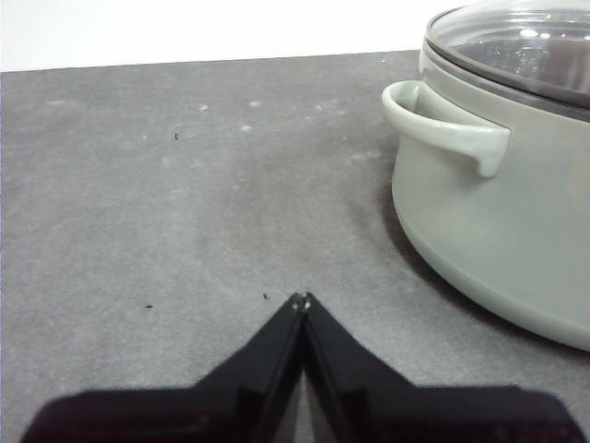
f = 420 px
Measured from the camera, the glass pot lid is 31.9 centimeters away.
